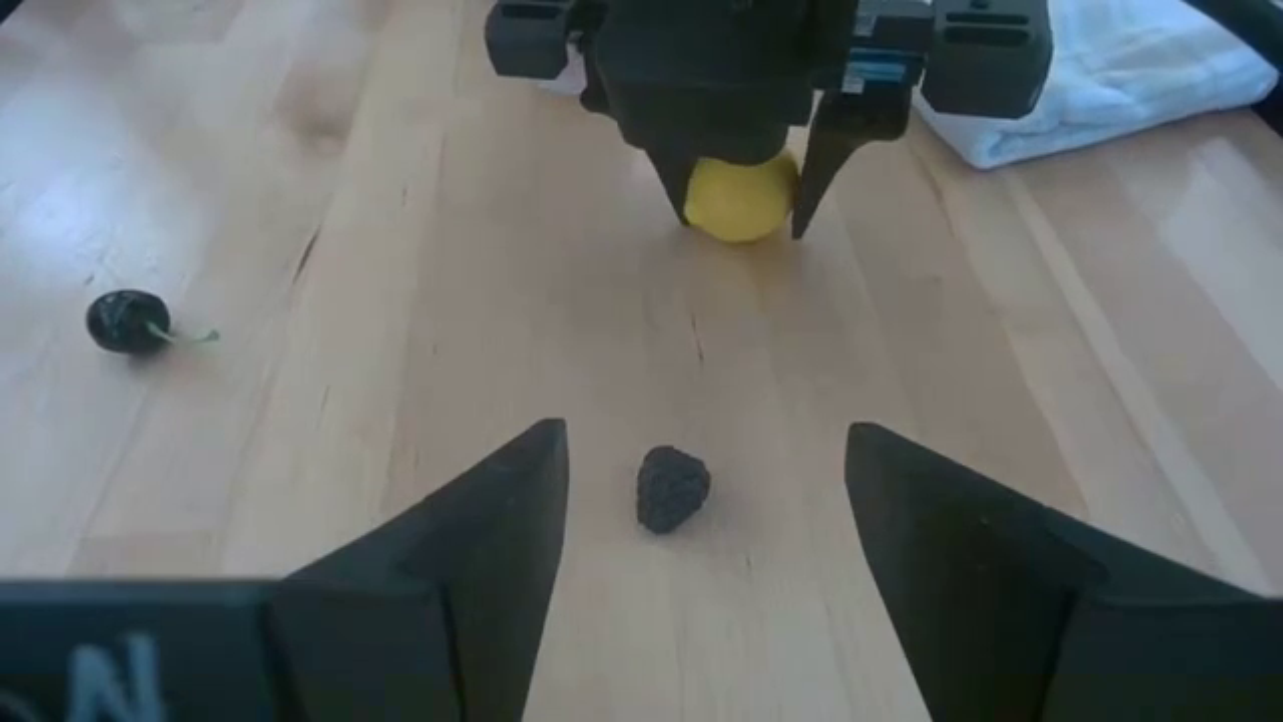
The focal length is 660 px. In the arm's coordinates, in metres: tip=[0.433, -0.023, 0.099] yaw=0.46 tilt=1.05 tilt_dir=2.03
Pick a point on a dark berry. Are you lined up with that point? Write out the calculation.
Dark berry: at (674, 488)
Spot straight below the gripper: (677, 654)
Error right in the image ≈ -0.001 m
Error up in the image ≈ 0.046 m
Image right, in the arm's axes = (cos(yaw), sin(yaw)) = (cos(0.46), sin(0.46)) = (0.896, 0.444)
Image up, in the arm's axes = (-sin(yaw), cos(yaw)) = (-0.444, 0.896)
Move = error right × image right + error up × image up = -0.001 × (0.896, 0.444) + 0.046 × (-0.444, 0.896) = (-0.021, 0.041) m
New position = tip + move = (0.433, -0.023) + (-0.021, 0.041) = (0.412, 0.018) m
Distance to move = √((-0.021)² + 0.041²) = 0.046 m
Lined up (within 0.02 m)? 0.046 ≥ 0.02, so no
